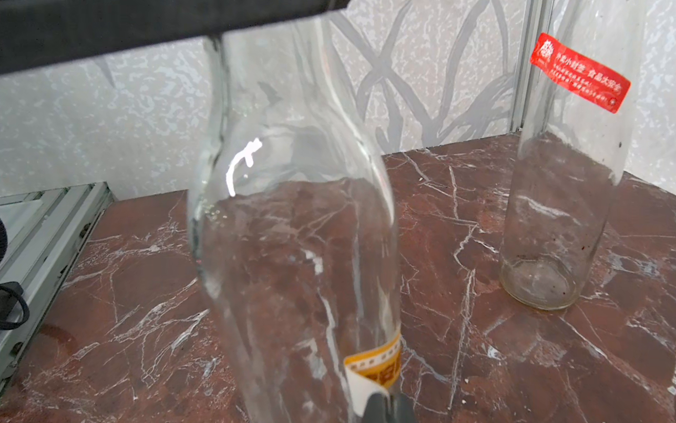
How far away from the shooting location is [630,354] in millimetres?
244

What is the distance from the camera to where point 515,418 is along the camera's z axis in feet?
0.72

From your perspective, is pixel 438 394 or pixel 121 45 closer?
pixel 121 45

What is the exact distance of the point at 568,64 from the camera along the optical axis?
0.21 metres

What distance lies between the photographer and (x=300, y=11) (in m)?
0.07

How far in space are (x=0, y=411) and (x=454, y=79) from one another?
66.1 centimetres

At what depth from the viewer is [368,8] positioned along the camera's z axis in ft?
1.77

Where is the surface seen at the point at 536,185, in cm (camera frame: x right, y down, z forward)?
(15.2, -1.9, 25.1)

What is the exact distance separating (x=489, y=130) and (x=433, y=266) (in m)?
0.45

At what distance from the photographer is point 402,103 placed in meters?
0.62

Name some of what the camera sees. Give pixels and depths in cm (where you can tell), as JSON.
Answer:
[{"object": "label", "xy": [376, 362]}, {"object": "table", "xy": [657, 324], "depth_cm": 26.0}, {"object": "bottle", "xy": [296, 242]}]

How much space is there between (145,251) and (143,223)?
0.200 ft

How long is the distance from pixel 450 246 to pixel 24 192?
58.7 cm

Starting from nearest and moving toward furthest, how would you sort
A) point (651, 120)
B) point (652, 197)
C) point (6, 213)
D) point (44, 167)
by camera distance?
1. point (652, 197)
2. point (651, 120)
3. point (6, 213)
4. point (44, 167)

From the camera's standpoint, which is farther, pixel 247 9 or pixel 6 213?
pixel 6 213

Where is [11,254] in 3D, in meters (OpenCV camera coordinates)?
(-0.347, 0.043, 0.438)

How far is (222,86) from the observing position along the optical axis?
0.277 ft

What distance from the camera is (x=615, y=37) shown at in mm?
192
